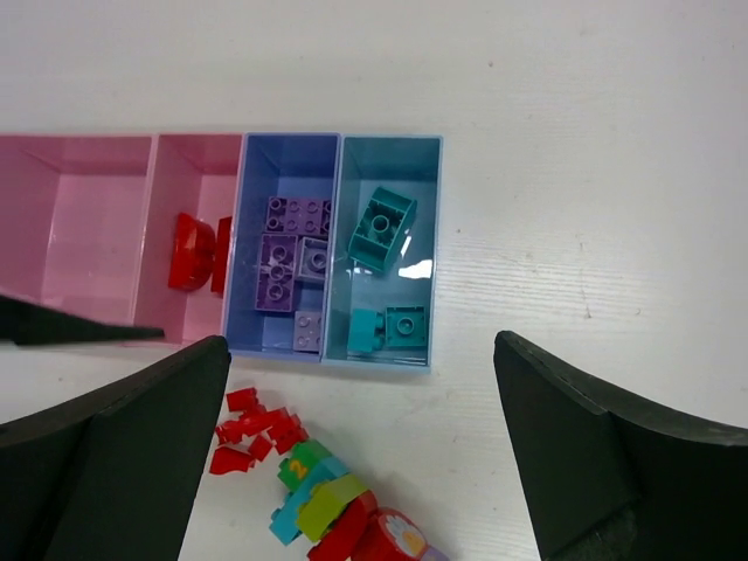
Panning which way, right or left, would bring the wide pink tray at pixel (70,234) through the centre of the view before it exits?
A: right
B: left
Answer: B
Would the narrow pink tray at pixel (193,187) mostly fit inside a crop of the image's left half?
A: yes
B: no
Answer: A
